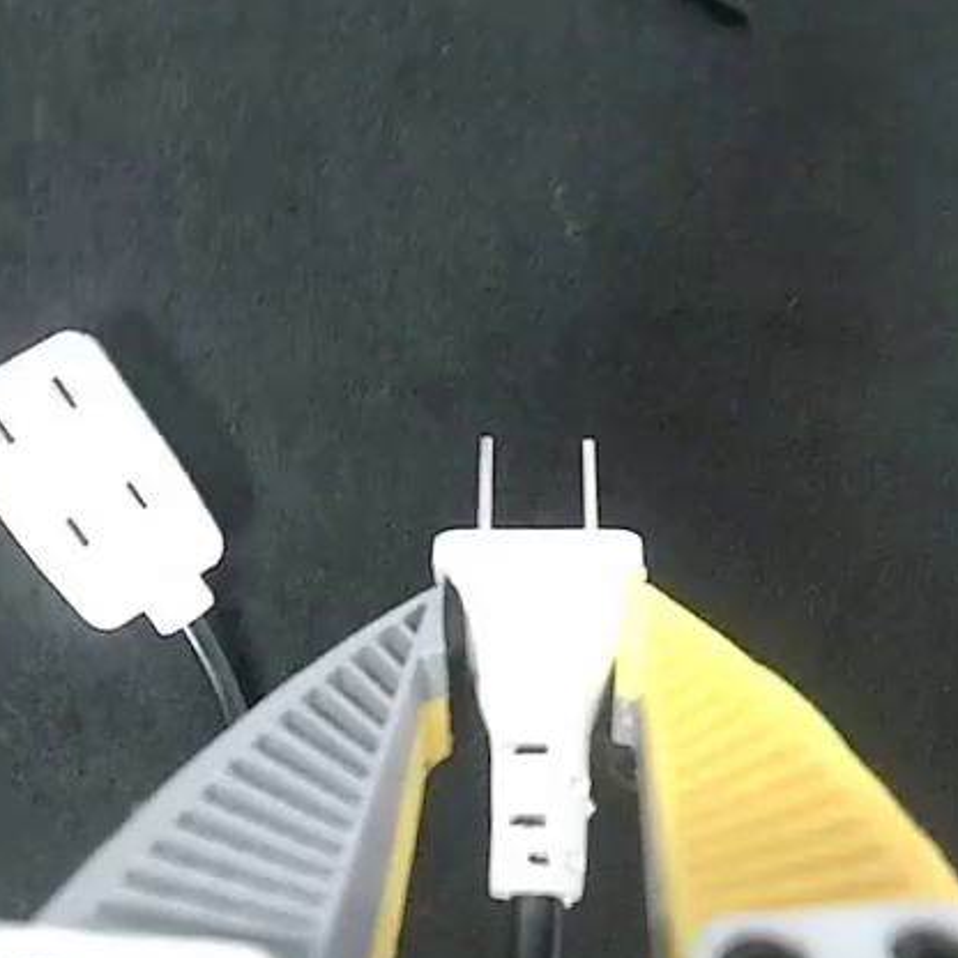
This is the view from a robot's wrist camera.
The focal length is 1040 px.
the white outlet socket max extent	6 cm
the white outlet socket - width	3 cm
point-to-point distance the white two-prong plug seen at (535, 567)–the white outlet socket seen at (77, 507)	11 cm
